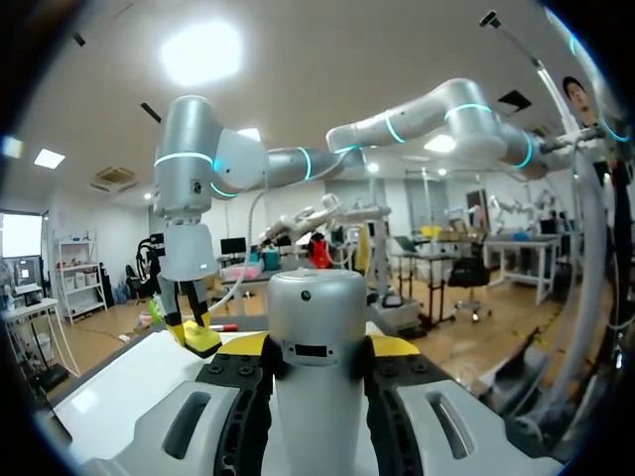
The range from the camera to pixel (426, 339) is 162 cm.
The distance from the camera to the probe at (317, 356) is 8 cm.
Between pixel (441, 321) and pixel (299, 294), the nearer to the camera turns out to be pixel (299, 294).
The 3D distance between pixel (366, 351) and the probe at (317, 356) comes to 3 cm.
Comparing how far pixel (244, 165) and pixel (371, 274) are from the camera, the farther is pixel (371, 274).
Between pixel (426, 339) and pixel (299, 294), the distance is 199 cm.
